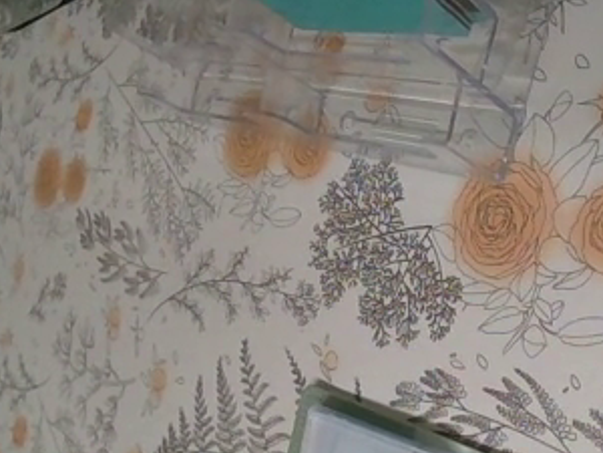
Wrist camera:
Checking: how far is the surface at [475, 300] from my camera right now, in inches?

Estimated at 10.0 inches.

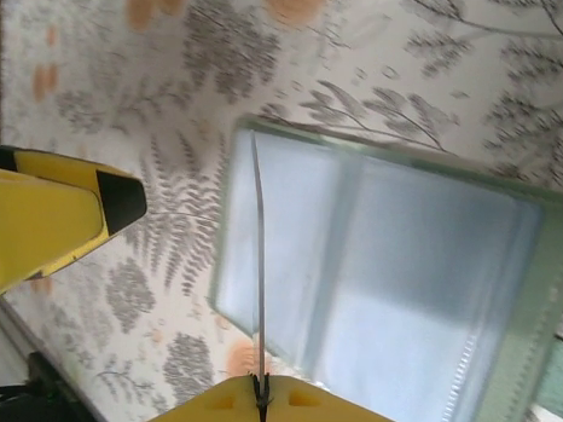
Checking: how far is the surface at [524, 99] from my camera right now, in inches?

Estimated at 5.7 inches.

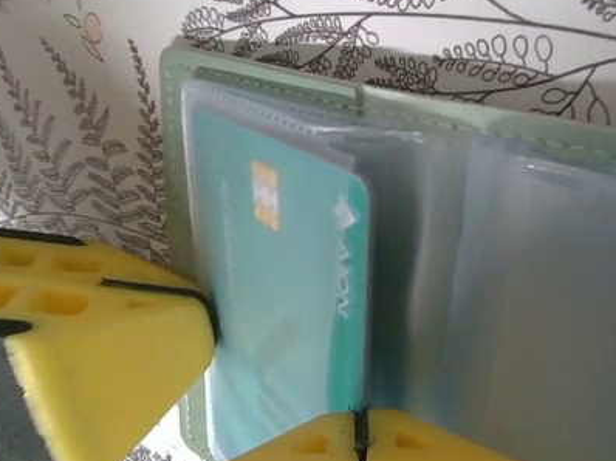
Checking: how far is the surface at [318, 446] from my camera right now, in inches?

Estimated at 3.2 inches.

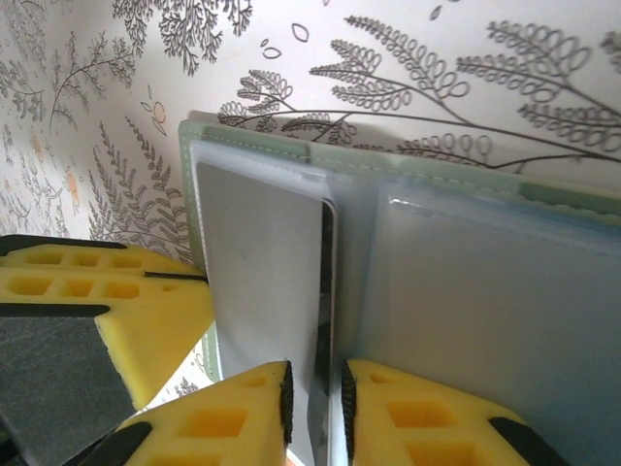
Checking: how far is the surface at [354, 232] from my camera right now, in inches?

Estimated at 3.2 inches.

